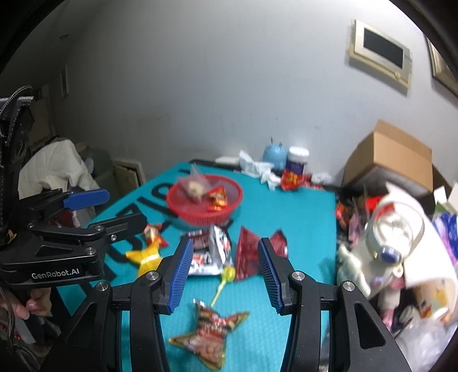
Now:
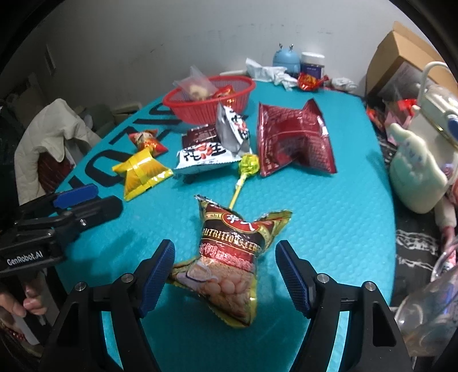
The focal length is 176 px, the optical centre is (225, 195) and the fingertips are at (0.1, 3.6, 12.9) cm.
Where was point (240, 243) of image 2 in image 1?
[217, 330]
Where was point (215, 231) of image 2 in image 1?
[205, 323]
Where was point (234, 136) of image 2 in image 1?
[220, 257]
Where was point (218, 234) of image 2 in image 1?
[206, 325]
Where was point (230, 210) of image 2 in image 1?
[213, 309]
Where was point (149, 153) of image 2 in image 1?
[156, 251]
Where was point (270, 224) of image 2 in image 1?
[236, 319]
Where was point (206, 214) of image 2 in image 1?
[200, 312]
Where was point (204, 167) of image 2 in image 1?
[197, 274]
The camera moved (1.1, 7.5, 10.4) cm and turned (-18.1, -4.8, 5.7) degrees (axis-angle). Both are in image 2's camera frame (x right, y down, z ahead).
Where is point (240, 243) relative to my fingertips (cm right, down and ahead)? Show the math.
Match in image 1: (217, 330)
Lens distortion: too large to triangulate
Depth ~ 11.0 cm
Right of the camera = (x - centre x) * depth / focal length = (240 - 225) * 11.0 / 176 = 0.9 cm
Down from the camera = (y - centre y) * depth / focal length = (243 - 195) * 11.0 / 176 = 3.0 cm
Offset = (right, down, depth) - fingertips = (0.9, 3.0, 11.0) - (0.1, 3.6, 12.9) = (0.8, -0.6, -1.9) cm
Between the fingers? maybe
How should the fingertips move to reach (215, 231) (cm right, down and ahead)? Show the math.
Match in image 1: (205, 323)
Lens distortion: too large to triangulate
Depth ~ 11.4 cm
Right of the camera = (x - centre x) * depth / focal length = (215 - 225) * 11.4 / 176 = -0.6 cm
Down from the camera = (y - centre y) * depth / focal length = (231 - 195) * 11.4 / 176 = 2.3 cm
Offset = (right, down, depth) - fingertips = (-0.6, 2.3, 11.4) - (0.1, 3.6, 12.9) = (-0.7, -1.3, -1.5) cm
Between the fingers? maybe
